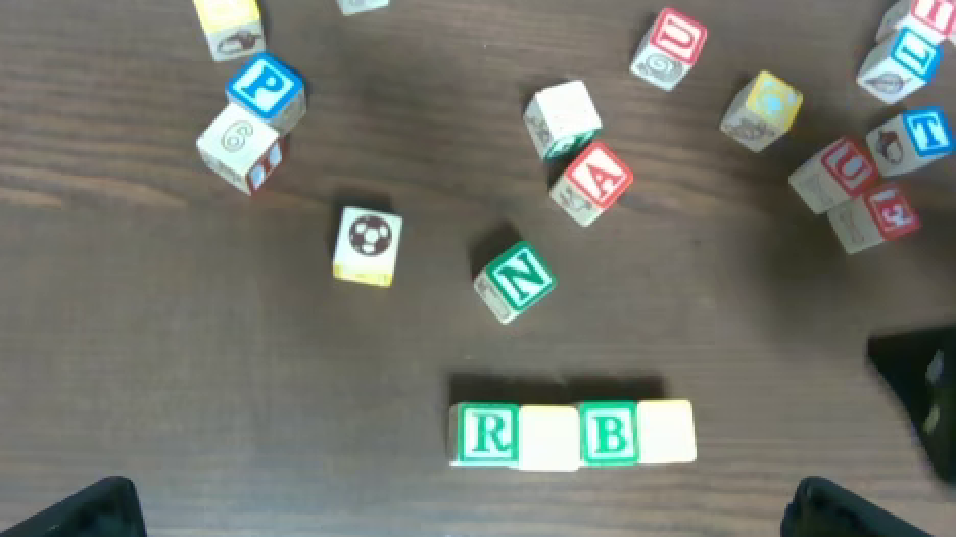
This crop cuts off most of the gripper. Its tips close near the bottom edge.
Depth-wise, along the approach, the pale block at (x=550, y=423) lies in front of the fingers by 18.8 centimetres.
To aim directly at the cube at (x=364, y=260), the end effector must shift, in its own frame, down.
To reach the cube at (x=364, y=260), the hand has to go left.
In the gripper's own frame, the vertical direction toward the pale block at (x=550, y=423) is down.
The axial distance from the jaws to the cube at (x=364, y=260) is 22.6 centimetres.
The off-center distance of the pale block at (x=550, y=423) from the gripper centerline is 4.6 centimetres right.
